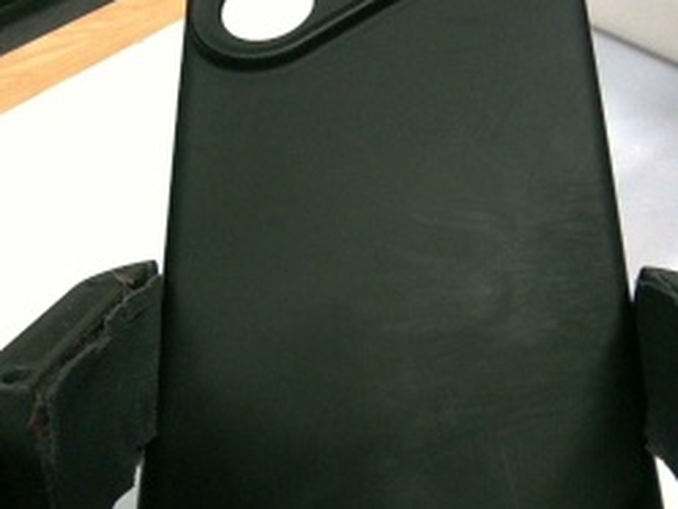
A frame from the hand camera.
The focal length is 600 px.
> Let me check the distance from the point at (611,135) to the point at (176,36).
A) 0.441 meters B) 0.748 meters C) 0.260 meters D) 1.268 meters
C)
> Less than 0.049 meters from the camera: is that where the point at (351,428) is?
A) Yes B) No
B)
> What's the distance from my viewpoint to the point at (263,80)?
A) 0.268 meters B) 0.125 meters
B)
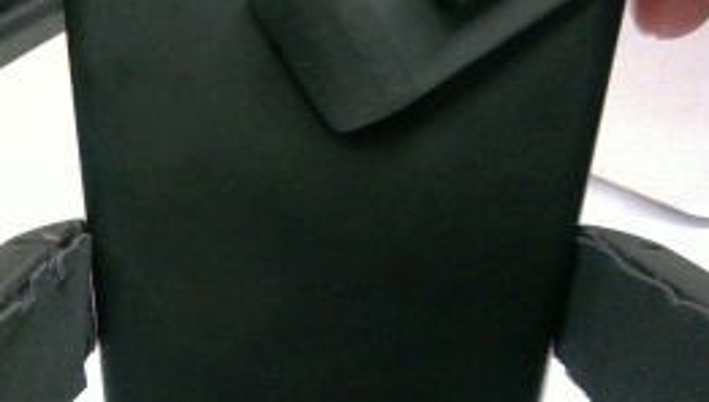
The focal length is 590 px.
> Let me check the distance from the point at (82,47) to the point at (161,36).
0.012 meters
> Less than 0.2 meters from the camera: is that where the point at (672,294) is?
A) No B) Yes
B)
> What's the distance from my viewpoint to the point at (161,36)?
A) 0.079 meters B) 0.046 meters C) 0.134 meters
A)
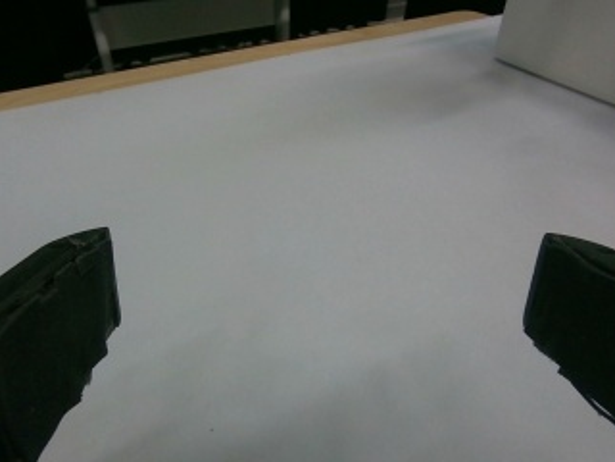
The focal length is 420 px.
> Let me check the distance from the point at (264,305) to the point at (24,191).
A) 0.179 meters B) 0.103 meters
A)
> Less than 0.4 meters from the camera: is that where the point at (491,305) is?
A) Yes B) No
A)
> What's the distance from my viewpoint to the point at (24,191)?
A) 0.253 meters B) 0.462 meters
A)
